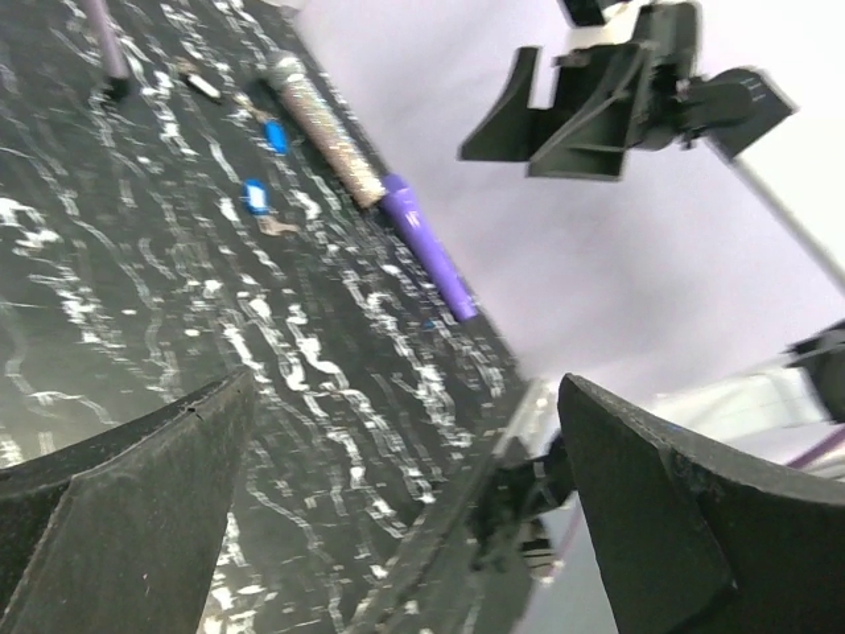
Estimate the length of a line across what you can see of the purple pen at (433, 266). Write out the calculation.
Actual size ~ 23.3 cm
Opposite edges: (384, 177), (463, 320)
Apparent size = sqrt((463 - 384)**2 + (320 - 177)**2) = 163 px
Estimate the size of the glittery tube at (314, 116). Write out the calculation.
Actual size ~ 22.4 cm
Opposite edges: (274, 56), (373, 204)
Apparent size = sqrt((373 - 274)**2 + (204 - 56)**2) = 178 px
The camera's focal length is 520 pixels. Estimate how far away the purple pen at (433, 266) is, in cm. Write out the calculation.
Distance = focal length * actual size / apparent size = 520 * 23.3 / 163 = 74.3 cm
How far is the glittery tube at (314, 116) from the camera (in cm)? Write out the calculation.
Distance = focal length * actual size / apparent size = 520 * 22.4 / 178 = 65.4 cm
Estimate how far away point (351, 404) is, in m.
0.509
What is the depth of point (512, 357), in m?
0.846
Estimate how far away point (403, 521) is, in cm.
48.3
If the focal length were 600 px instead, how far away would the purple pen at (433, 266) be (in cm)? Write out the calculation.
Distance = focal length * actual size / apparent size = 600 * 23.3 / 163 = 85.8 cm
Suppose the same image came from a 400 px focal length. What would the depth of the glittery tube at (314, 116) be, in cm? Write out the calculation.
Distance = focal length * actual size / apparent size = 400 * 22.4 / 178 = 50.3 cm
